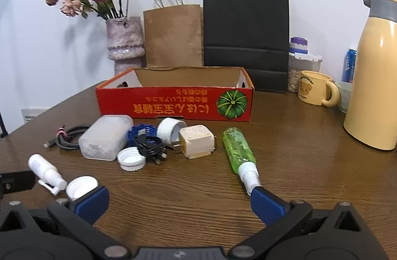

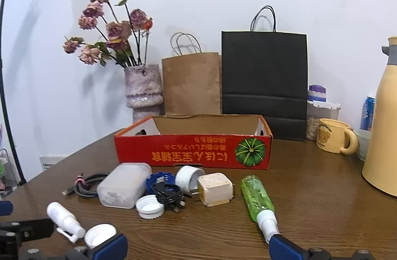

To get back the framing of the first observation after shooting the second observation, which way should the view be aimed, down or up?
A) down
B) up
A
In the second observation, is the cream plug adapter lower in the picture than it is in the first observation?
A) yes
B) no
A
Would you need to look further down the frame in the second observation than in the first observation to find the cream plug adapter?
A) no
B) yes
B
